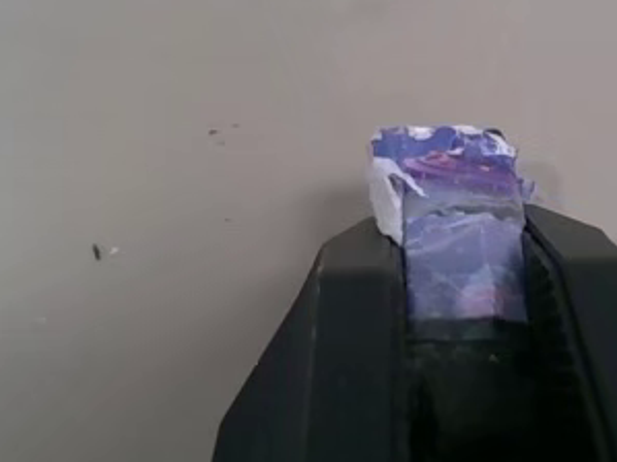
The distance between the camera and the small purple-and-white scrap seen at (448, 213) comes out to 8.9 cm.
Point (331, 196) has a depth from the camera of 12.3 cm.
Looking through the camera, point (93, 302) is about 11.8 cm away.
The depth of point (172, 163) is 13.3 cm.
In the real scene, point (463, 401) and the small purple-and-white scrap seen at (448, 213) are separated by 2.1 cm, point to point.
